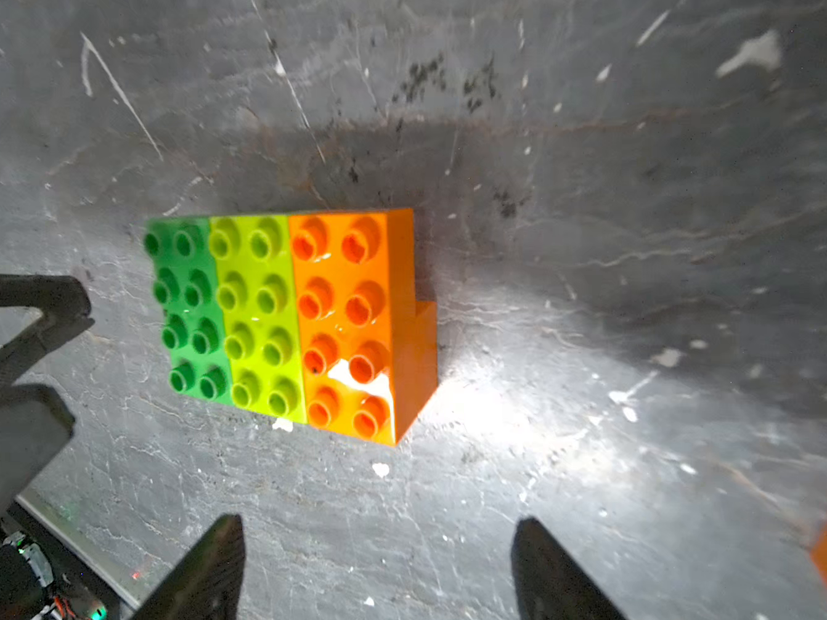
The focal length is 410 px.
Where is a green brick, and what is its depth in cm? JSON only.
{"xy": [251, 241], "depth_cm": 12.4}
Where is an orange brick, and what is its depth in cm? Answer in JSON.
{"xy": [365, 326], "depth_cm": 11.3}
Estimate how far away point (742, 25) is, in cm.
9.6
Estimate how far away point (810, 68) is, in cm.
9.3
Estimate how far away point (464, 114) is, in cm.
12.8
